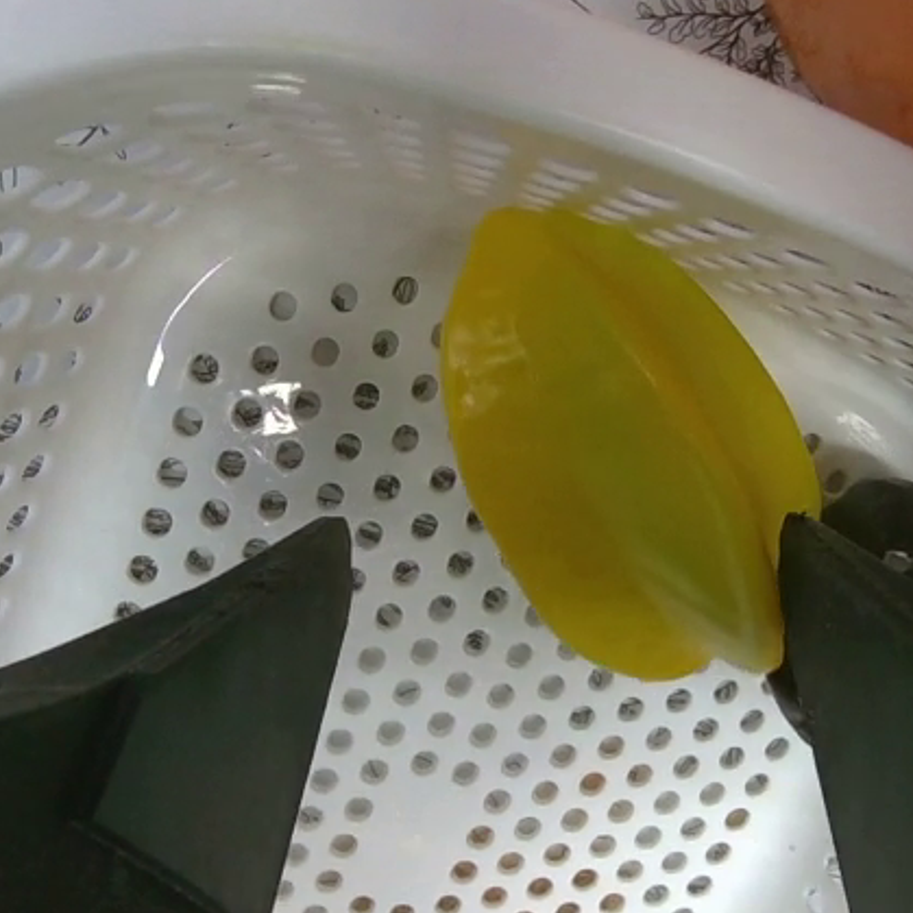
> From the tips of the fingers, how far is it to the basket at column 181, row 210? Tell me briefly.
I estimate 8.7 centimetres.
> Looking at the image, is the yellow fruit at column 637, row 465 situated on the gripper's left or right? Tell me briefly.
Right.
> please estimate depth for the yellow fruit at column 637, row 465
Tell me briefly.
About 13.3 centimetres from the camera.
